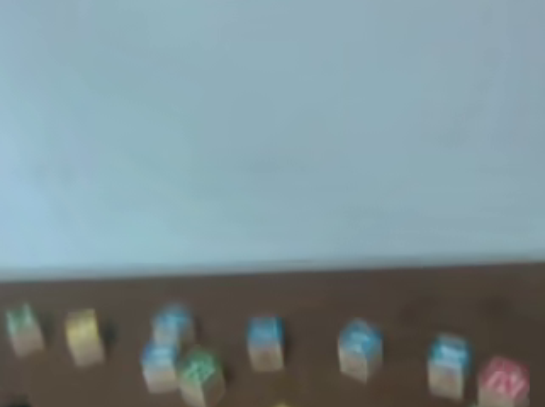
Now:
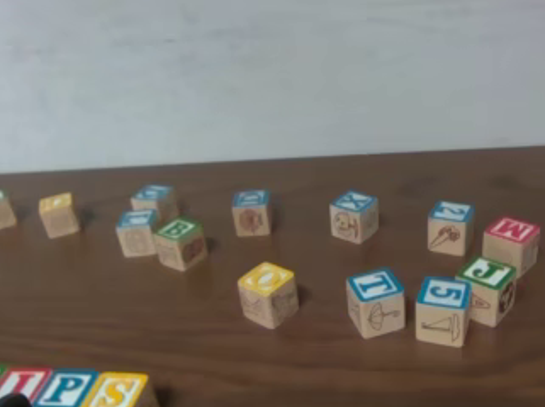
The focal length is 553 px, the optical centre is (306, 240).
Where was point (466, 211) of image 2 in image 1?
[462, 357]
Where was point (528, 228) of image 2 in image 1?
[519, 383]
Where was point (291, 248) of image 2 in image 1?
[303, 384]
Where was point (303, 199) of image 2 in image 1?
[312, 320]
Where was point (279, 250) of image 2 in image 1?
[292, 385]
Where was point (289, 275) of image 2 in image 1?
out of view
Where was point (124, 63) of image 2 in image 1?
[142, 187]
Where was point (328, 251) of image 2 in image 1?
[338, 388]
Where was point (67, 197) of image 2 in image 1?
[90, 318]
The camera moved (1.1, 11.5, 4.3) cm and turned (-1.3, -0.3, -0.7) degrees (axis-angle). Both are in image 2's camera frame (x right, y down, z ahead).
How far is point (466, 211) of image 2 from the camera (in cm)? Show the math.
Match in image 1: (462, 357)
Lens distortion: small
Without the rotation = (462, 357) rotated by (1.3, 0.3, 0.7) degrees = (463, 346)
Parallax in y = 346 − 211 = 135 px
Pixels from centre = 346 − 240 = 106 px
Depth = (focal length × move down − pixels from centre × move ahead) ÷ parallax = (553 × 11.5 − 106 × 4.3) ÷ 135 = (6359.5 − 455.8) ÷ 135 = 5903.7 ÷ 135 = 43.7 cm
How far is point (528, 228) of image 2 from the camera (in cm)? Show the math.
Match in image 1: (519, 383)
Lens distortion: small
Without the rotation = (519, 383) rotated by (1.3, 0.3, 0.7) degrees = (519, 373)
Parallax in y = 373 − 228 = 145 px
Pixels from centre = 373 − 240 = 133 px
Depth = (focal length × move down − pixels from centre × move ahead) ÷ parallax = (553 × 11.5 − 133 × 4.3) ÷ 145 = (6359.5 − 571.9) ÷ 145 = 5787.6 ÷ 145 = 39.9 cm
